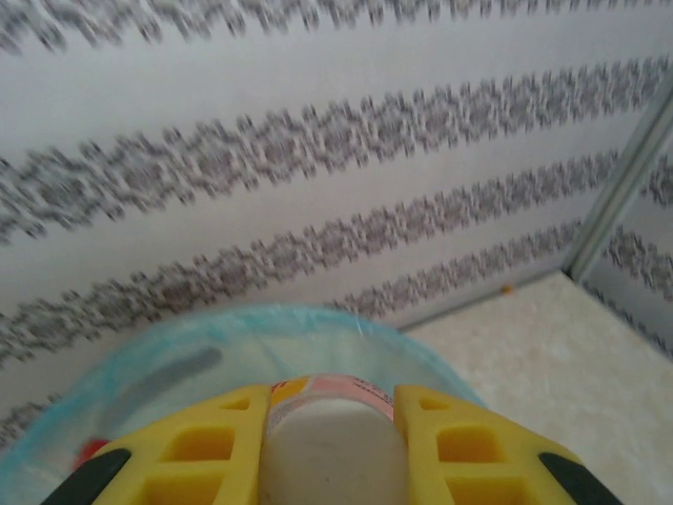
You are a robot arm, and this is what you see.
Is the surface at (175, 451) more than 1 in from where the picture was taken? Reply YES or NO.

YES

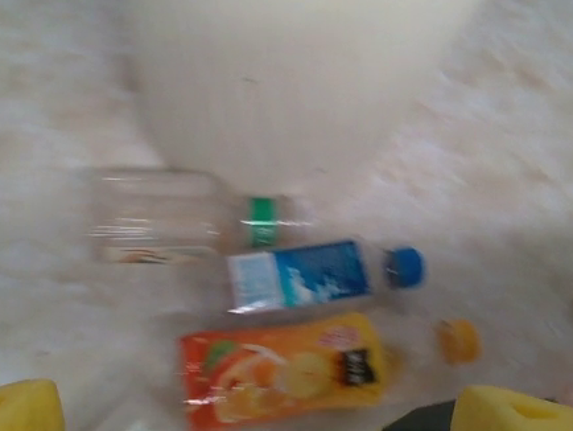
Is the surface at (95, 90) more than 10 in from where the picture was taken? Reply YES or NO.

YES

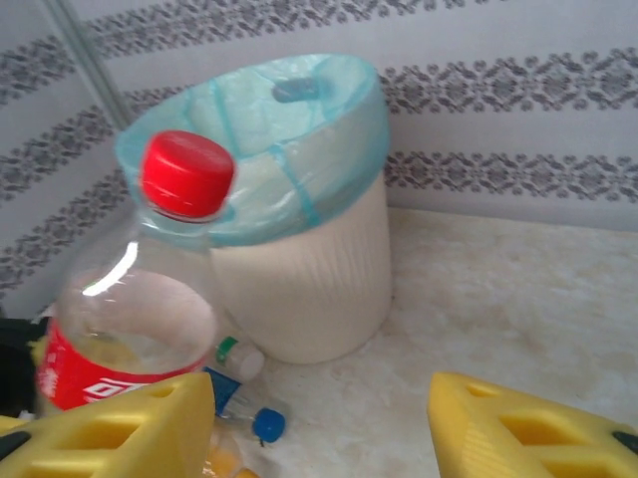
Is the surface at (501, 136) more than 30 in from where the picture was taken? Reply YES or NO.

NO

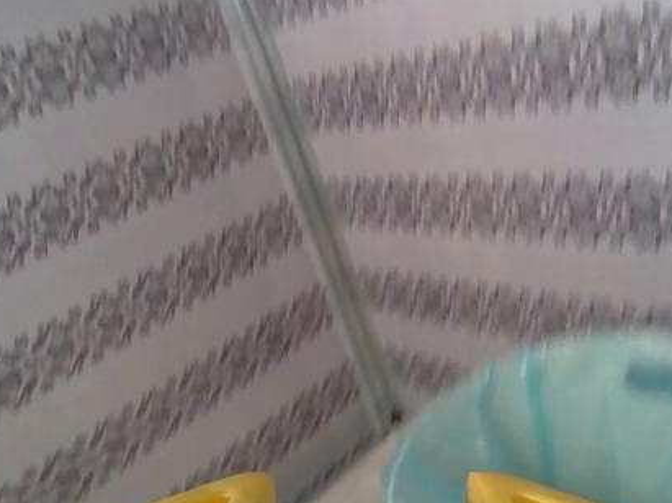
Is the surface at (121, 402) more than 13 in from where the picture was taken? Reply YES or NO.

YES

